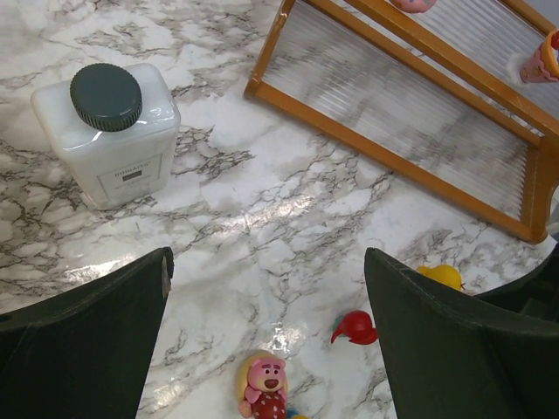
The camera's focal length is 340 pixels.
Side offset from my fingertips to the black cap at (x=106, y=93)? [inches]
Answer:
left: 3.5 in
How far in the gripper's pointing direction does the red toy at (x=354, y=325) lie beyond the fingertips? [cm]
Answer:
6.1 cm
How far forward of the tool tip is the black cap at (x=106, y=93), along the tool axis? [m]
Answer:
0.087 m
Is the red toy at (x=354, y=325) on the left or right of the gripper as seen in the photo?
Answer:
right
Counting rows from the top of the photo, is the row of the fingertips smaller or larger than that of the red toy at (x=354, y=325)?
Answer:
smaller
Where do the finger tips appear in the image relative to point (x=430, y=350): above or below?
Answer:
above
